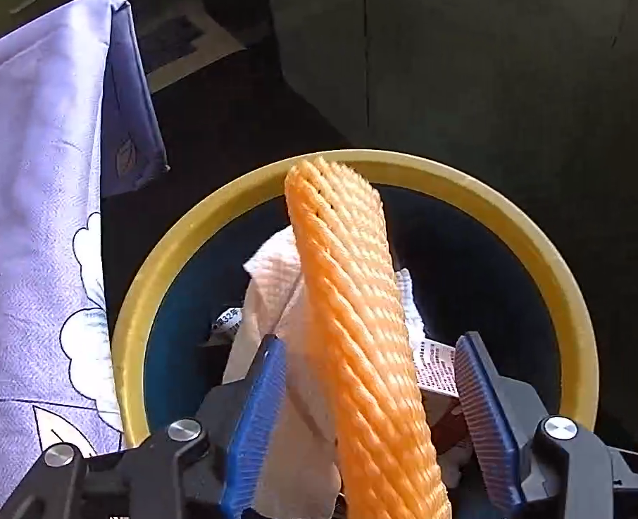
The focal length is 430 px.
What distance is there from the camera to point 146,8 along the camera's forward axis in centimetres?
147.9

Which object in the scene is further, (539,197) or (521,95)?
(539,197)

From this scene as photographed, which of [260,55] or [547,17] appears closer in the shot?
[547,17]

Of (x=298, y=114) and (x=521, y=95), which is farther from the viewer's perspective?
(x=298, y=114)

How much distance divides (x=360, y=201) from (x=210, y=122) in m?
1.146

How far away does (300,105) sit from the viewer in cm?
113.7

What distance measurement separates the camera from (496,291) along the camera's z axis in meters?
0.224

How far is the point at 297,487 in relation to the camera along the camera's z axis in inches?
6.68

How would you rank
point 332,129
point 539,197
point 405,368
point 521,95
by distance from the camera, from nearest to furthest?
point 405,368, point 521,95, point 539,197, point 332,129

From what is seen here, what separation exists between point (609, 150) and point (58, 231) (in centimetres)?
48.8

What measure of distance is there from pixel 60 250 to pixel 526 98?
1.609ft

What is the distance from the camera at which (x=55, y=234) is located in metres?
0.182

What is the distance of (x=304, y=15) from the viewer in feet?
2.679

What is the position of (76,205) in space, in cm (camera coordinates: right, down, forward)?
(-12.5, -2.6, 19.6)

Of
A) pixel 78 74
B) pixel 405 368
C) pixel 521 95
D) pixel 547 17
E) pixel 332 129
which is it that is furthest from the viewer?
pixel 332 129

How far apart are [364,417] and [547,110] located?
1.487 ft

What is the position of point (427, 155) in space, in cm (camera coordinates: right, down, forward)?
(19.0, -18.4, 73.6)

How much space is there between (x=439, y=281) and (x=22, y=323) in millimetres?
227

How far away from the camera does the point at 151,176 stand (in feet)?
1.608

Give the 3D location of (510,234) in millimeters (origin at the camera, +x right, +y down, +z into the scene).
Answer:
(97, -12, 204)

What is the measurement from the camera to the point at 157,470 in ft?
0.223

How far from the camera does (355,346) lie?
0.123 m

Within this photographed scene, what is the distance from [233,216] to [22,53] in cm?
22.6
